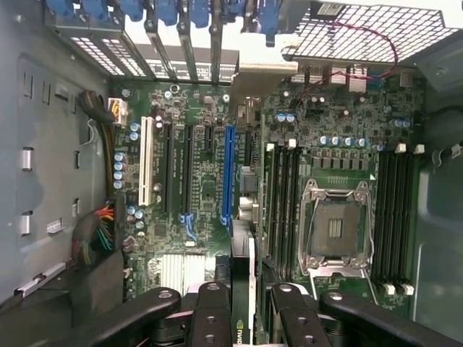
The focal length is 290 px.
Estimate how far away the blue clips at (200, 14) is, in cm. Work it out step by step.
Physical span ≈ 1.2 cm
Endpoints: (189, 14), (209, 14)
Apparent span = 209 - 189 = 20 px
Depth = focal length · physical span / apparent span = 290 · 1.2 / 20 = 17.4 cm
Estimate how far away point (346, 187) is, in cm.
30.0
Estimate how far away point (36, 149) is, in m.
0.174
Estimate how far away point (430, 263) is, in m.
0.287
